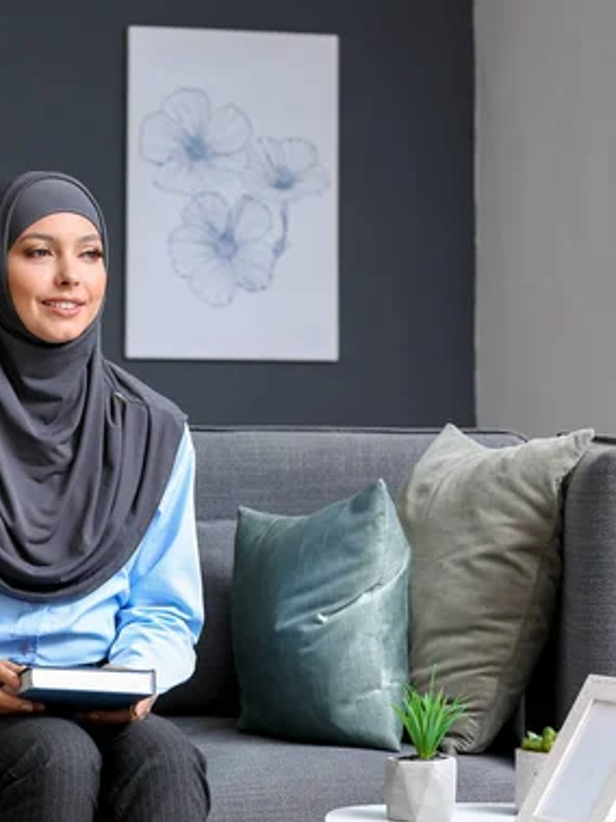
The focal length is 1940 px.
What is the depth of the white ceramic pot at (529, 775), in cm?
222.1
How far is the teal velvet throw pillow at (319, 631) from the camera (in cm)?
283.6
